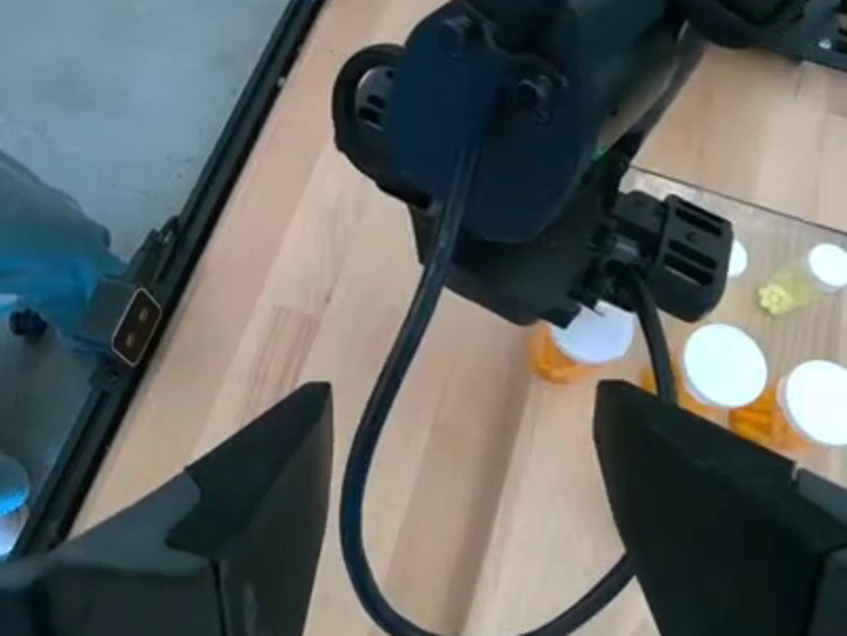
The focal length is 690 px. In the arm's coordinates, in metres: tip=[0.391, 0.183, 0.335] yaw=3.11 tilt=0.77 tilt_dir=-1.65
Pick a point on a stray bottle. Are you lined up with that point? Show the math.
Stray bottle: pixel (814, 276)
Spot straight below the gripper: (390, 546)
Gap right in the picture ~ 0.239 m
Gap up in the picture ~ 0.139 m
Picture right, in the arm's axes = (cos(yaw), sin(yaw)) = (cos(3.11), sin(3.11)) = (-1.000, 0.032)
Picture up, in the arm's axes = (-sin(yaw), cos(yaw)) = (-0.032, -1.000)
Move = gap right * picture right + gap up * picture up = 0.239 * (-1.000, 0.032) + 0.139 * (-0.032, -1.000) = (-0.243, -0.131) m
Goal = tip + move = (0.391, 0.183) + (-0.243, -0.131) = (0.148, 0.052) m
Length of the move = sqrt((-0.243)**2 + (-0.131)**2) = 0.276 m
Lined up (within 0.02 m)? 0.276 >= 0.02, so no
